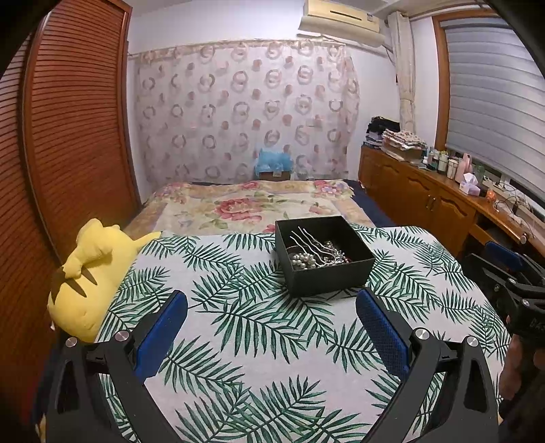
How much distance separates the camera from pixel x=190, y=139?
184.7 centimetres
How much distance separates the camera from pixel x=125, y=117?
151.2 centimetres
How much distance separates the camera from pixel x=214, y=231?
96.9 centimetres
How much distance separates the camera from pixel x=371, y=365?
19.5 centimetres
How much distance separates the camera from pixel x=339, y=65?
156.4 centimetres
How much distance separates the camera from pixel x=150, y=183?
203.1 centimetres
